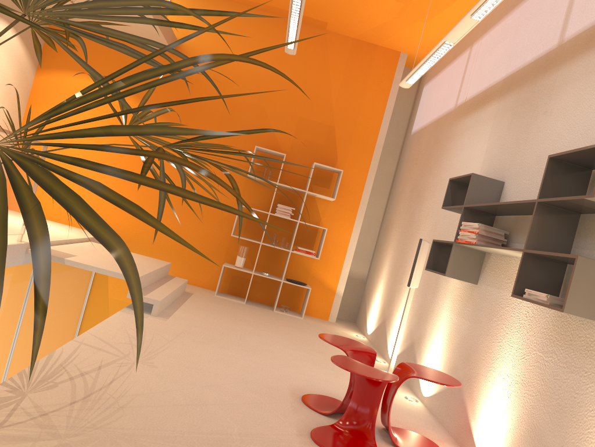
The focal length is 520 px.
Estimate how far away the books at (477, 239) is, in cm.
358.3
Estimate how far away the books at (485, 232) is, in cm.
359.2
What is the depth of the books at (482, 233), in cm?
358.2
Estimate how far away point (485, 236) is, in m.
3.571
